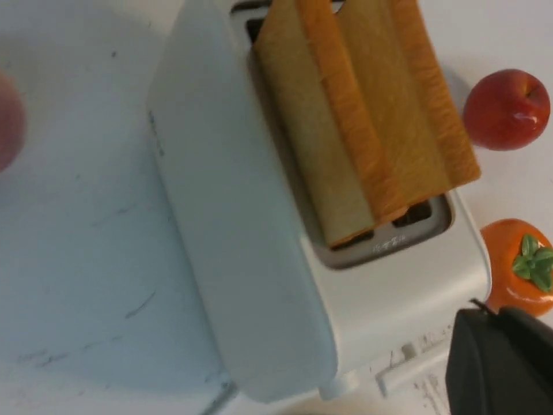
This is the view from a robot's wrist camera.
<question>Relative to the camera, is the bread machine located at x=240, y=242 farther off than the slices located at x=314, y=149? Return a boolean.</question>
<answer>true</answer>
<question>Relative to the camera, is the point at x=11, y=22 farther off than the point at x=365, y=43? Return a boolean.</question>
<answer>true</answer>
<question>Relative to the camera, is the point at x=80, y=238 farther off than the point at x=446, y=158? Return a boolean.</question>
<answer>true</answer>
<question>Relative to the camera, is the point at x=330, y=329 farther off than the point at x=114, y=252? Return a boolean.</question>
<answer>false</answer>
